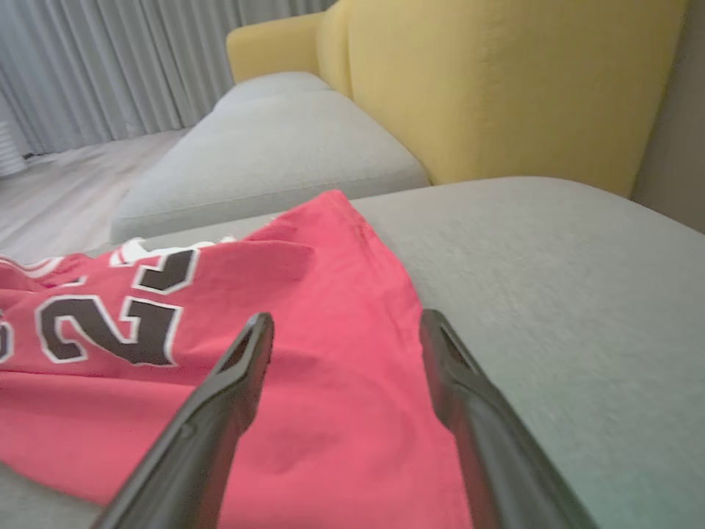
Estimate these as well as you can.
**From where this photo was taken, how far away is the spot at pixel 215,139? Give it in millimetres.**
about 808 mm

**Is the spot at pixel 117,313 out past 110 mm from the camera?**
yes

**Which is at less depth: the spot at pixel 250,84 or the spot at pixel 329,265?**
the spot at pixel 329,265

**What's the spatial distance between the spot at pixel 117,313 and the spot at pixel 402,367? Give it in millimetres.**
about 151 mm

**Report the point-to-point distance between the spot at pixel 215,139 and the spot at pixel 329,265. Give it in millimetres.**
about 678 mm

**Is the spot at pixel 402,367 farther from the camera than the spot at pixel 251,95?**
no

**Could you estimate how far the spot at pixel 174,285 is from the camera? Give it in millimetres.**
about 205 mm

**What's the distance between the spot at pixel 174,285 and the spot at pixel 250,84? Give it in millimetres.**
about 2252 mm

